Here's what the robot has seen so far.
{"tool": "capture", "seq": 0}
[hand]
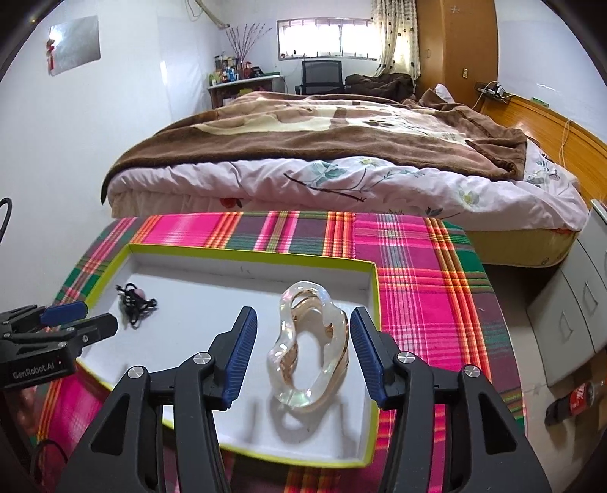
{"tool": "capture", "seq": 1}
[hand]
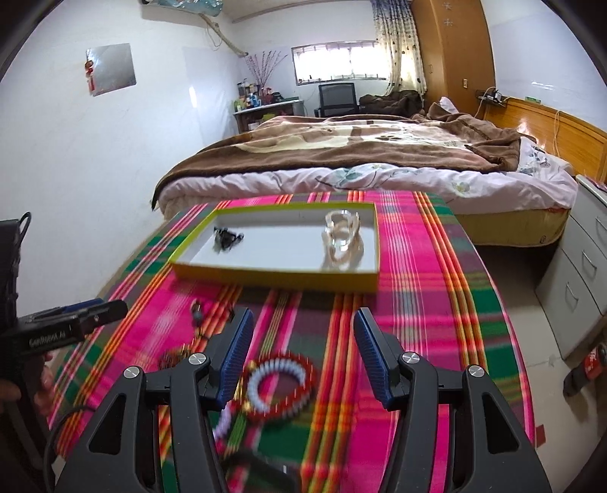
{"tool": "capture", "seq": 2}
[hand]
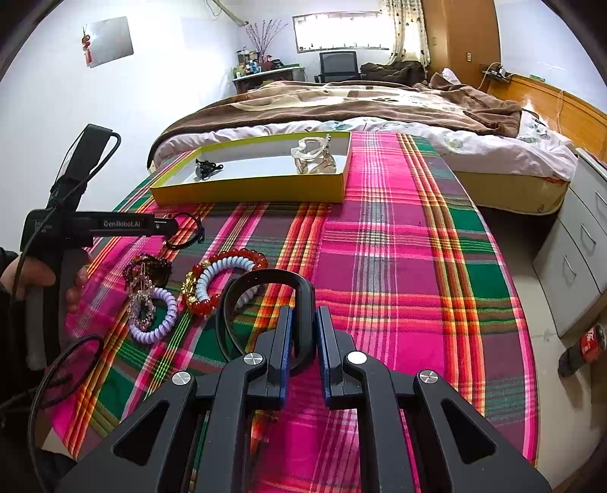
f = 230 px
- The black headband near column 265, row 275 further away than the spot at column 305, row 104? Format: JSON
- {"value": false}
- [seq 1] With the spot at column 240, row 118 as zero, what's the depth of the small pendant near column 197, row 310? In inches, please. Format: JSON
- {"value_in": -83.8}
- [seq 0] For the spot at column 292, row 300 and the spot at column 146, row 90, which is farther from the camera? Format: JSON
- {"value": "spot at column 146, row 90"}
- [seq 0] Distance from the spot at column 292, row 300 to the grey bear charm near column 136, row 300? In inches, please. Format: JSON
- {"value_in": 6.3}
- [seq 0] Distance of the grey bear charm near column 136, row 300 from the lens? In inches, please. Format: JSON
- {"value_in": 7.3}
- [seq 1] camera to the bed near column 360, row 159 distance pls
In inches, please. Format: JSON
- {"value_in": 28.8}
